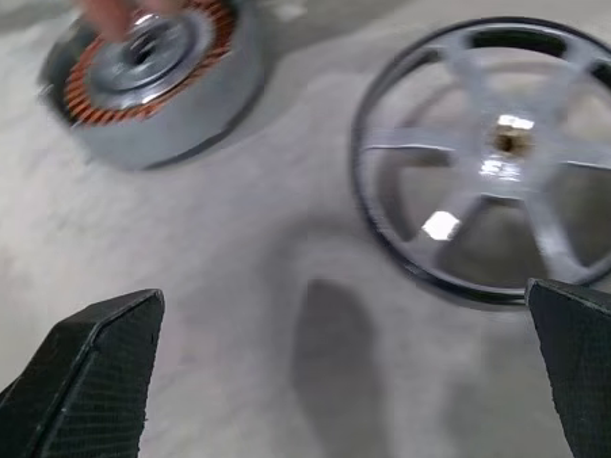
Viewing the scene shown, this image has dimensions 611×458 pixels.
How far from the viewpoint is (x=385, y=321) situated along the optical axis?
15.2 centimetres

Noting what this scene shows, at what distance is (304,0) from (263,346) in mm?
166

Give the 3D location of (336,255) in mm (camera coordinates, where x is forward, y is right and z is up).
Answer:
(169, 10, -9)

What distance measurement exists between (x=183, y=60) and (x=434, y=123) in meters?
0.101

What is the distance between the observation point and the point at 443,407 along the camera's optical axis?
0.443 ft

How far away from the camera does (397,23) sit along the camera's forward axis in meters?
0.220

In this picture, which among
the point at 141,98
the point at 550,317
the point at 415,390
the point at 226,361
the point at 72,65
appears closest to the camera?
the point at 550,317

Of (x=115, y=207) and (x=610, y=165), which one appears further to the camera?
(x=115, y=207)

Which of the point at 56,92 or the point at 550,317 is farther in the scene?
the point at 56,92

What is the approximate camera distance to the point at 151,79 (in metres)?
0.210

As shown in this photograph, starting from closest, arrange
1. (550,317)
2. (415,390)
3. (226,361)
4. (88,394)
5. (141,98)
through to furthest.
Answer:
(88,394), (550,317), (415,390), (226,361), (141,98)

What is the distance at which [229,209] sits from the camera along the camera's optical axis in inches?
7.68

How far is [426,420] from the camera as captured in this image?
0.135m

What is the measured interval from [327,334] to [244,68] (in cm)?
11.0

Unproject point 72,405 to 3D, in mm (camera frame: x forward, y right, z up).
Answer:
(63, -28, -21)

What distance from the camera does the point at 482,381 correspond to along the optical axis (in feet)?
0.443

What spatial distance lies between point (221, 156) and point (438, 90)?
85mm

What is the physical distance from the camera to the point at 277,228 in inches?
7.21

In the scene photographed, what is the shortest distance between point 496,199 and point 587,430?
89mm

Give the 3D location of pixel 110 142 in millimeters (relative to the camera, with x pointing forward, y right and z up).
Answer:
(200, -73, 32)

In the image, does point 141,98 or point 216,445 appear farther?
point 141,98

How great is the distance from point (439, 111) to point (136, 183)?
0.122 metres

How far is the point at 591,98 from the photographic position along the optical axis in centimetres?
16.6
